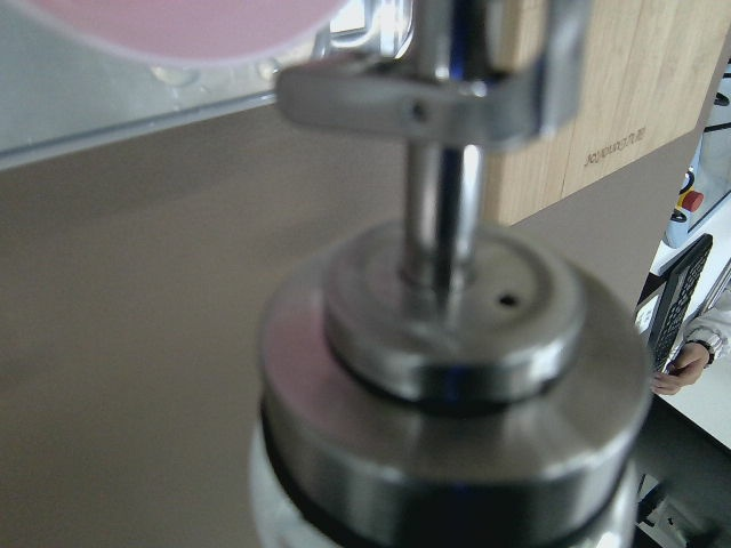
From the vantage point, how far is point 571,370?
134mm

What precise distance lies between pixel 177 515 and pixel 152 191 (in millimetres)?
219

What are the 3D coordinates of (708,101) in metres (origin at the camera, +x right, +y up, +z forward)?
(0.305, 0.153, 0.470)

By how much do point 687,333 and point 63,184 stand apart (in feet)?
4.573

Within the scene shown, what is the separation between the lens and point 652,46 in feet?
1.137

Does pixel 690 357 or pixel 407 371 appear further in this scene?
pixel 690 357

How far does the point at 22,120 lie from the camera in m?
0.144

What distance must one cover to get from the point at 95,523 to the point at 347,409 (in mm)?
248

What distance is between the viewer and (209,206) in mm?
234

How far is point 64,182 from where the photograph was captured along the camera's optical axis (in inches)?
7.63

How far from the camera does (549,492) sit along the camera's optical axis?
0.115 metres

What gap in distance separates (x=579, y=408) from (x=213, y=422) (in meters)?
0.231

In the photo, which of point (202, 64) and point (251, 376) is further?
point (251, 376)

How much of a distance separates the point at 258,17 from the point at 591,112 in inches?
12.06

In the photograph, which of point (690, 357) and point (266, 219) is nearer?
point (266, 219)

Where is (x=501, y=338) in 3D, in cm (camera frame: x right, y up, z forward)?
(3.1, -1.5, 12.1)

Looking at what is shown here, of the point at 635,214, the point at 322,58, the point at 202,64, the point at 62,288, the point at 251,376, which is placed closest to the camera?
the point at 202,64

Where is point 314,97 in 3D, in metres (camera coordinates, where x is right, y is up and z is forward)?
(-0.011, 0.037, 0.112)

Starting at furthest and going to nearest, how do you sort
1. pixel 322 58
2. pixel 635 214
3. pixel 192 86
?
pixel 635 214
pixel 192 86
pixel 322 58

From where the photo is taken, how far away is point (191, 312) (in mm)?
257

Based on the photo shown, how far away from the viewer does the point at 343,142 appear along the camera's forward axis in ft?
0.849

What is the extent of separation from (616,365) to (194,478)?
261mm

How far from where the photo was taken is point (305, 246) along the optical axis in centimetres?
27.9
